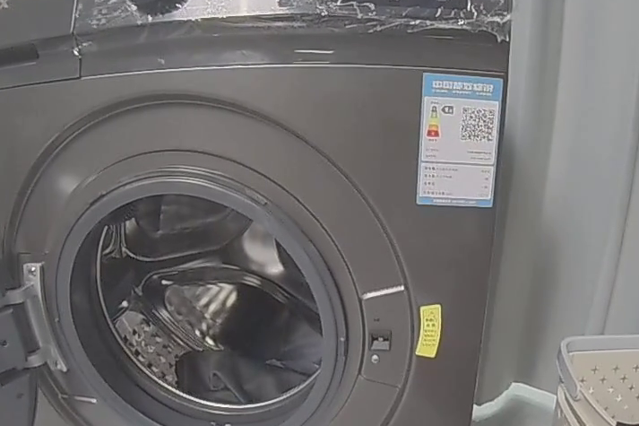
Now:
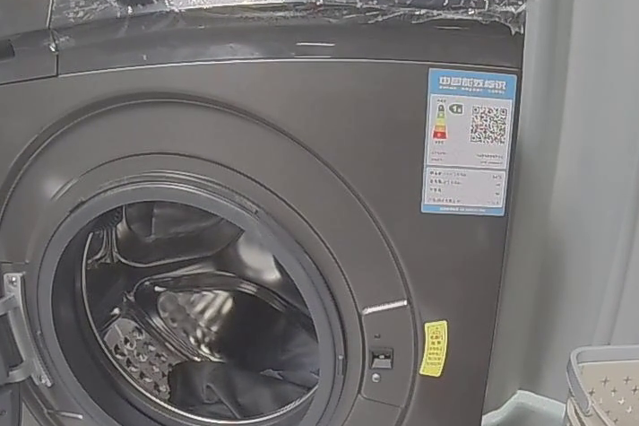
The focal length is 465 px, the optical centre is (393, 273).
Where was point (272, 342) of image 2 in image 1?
[275, 333]
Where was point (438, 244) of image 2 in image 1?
[432, 235]
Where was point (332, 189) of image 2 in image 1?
[334, 183]
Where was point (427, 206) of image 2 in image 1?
[422, 199]
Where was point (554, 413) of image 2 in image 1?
[547, 405]
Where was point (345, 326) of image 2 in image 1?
[346, 310]
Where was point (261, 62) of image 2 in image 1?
[269, 66]
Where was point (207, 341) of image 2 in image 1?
[212, 333]
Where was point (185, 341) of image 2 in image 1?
[191, 333]
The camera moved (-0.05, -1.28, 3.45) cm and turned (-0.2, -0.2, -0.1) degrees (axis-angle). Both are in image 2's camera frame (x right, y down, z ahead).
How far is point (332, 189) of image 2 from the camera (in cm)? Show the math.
Match in image 1: (334, 183)
Lens distortion: small
With the camera's turn undone = (334, 183) rotated by (0.2, 0.2, 0.1) degrees = (336, 181)
Shift in y = 181 - 189 = -8 px, too small to triangulate
Estimated depth: about 36.9 cm
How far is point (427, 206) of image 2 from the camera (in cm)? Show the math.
Match in image 1: (422, 199)
Lens distortion: small
With the camera's turn undone = (422, 199) rotated by (0.2, 0.2, 0.1) degrees = (424, 197)
Shift in y = 197 - 206 = -9 px, too small to triangulate
Estimated depth: about 36.8 cm
